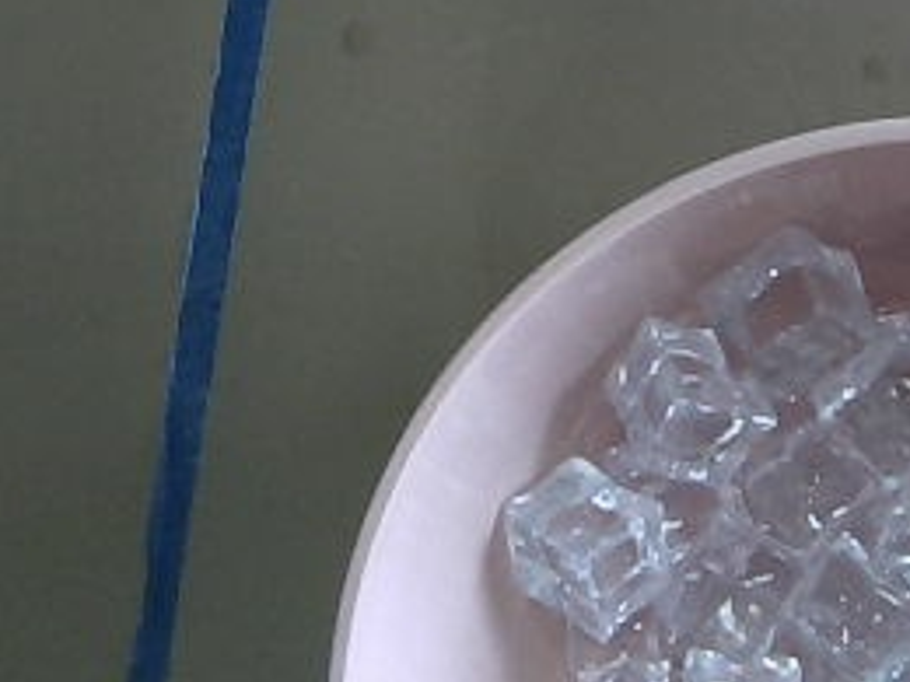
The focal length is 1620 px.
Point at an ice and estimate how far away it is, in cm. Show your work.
Position in the image: (582, 529)
Edges: (516, 499), (660, 592)
Apparent span = sqrt((660 - 516)^2 + (592 - 499)^2) = 171 px
Physical span ≈ 3.2 cm
Depth = focal length * physical span / apparent span = 1620 * 3.2 / 171 = 30.3 cm
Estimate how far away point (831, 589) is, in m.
0.296
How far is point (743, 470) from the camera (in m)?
0.303
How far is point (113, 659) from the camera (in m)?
0.374
